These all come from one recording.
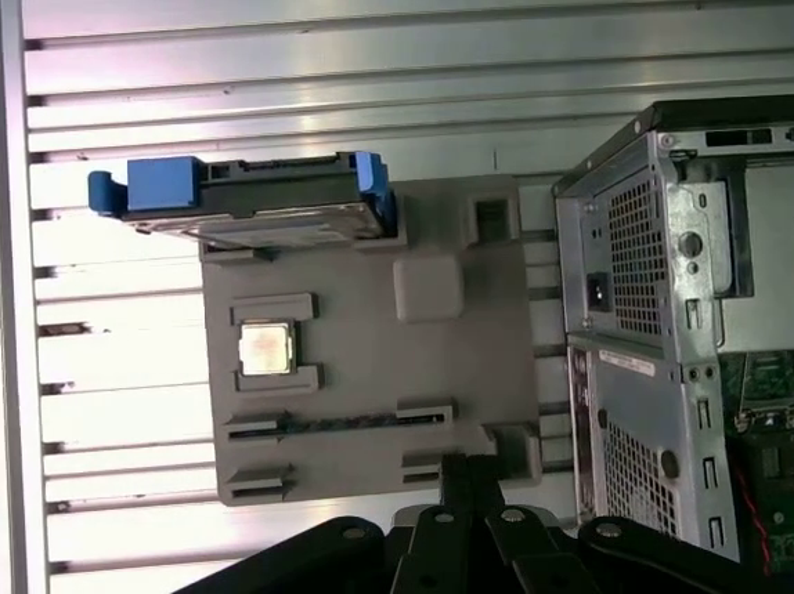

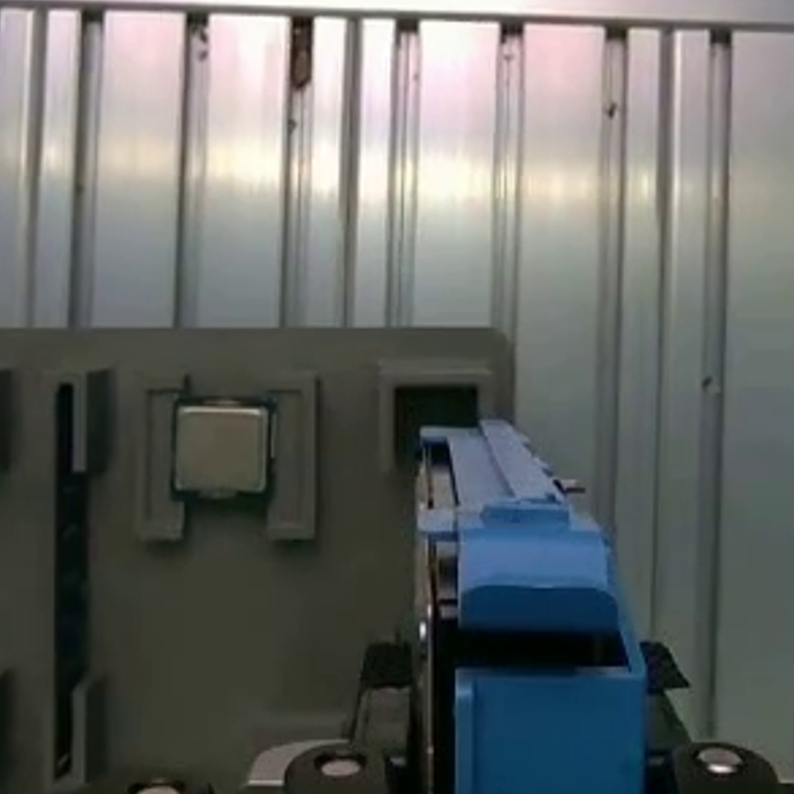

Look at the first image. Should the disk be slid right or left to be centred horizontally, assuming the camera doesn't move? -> right
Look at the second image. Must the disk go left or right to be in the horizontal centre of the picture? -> left
